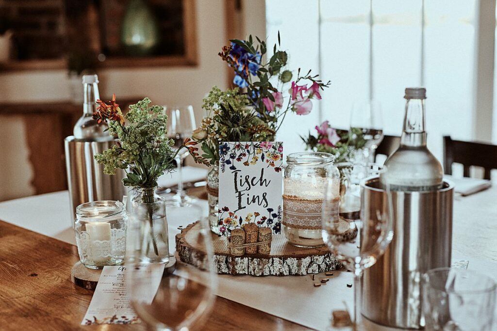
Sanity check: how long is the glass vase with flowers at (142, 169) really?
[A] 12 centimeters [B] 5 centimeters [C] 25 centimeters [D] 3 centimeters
C
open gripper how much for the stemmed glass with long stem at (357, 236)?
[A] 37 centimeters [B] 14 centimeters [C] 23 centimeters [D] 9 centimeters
D
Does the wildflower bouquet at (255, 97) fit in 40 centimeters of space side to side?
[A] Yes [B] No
A
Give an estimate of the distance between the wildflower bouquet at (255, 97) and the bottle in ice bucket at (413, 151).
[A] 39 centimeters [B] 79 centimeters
A
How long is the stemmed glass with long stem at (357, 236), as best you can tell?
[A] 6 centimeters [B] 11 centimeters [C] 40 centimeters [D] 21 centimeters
D
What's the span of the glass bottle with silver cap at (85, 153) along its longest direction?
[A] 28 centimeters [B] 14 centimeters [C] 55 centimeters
A
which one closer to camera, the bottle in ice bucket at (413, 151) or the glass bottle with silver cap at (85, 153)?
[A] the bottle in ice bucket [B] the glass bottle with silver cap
A
